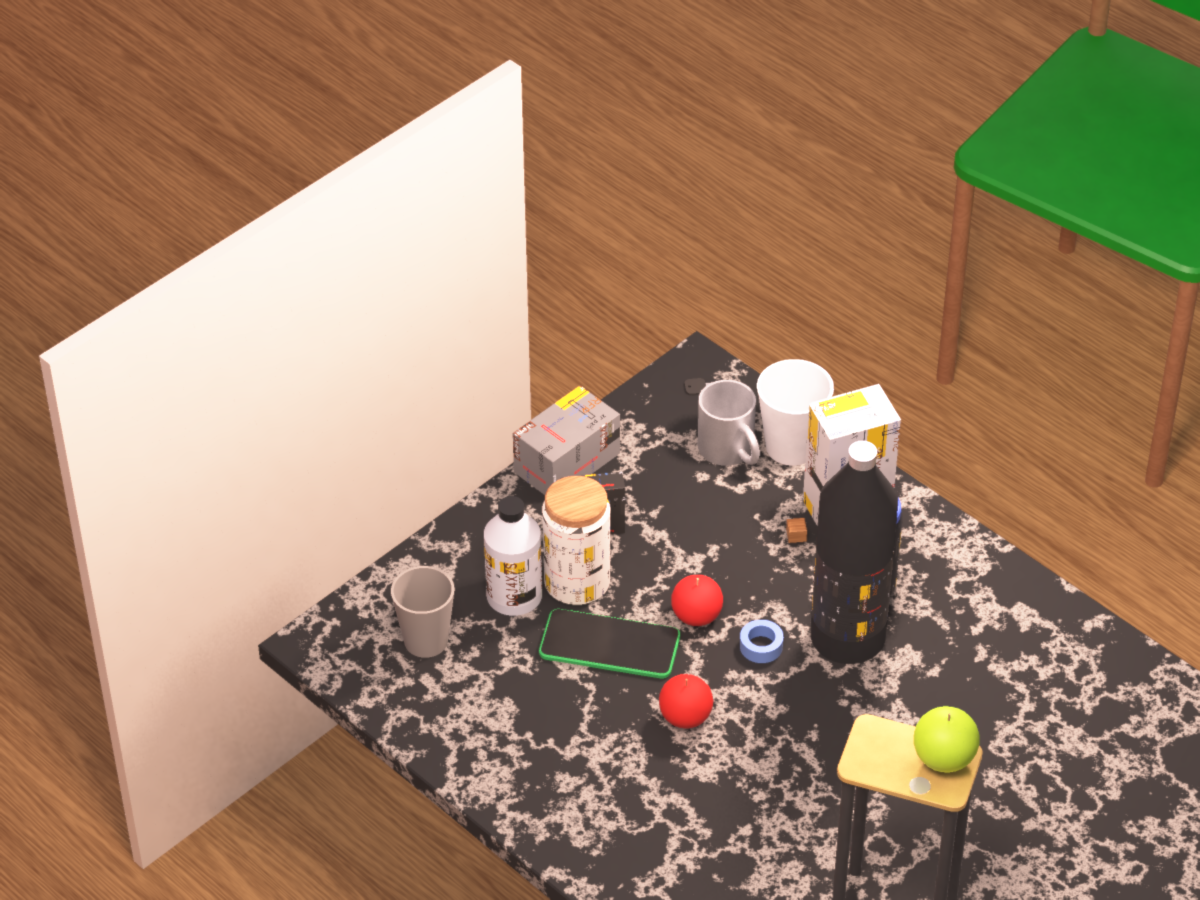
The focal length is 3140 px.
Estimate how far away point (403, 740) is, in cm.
355.7
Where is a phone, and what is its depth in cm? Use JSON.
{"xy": [610, 643], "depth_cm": 364.4}
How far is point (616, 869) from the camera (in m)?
3.43
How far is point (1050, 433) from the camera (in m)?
4.92
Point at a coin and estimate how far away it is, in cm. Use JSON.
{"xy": [919, 785], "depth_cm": 317.9}
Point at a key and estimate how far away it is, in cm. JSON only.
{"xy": [695, 386], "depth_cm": 394.1}
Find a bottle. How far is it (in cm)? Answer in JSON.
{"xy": [854, 560], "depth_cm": 350.1}
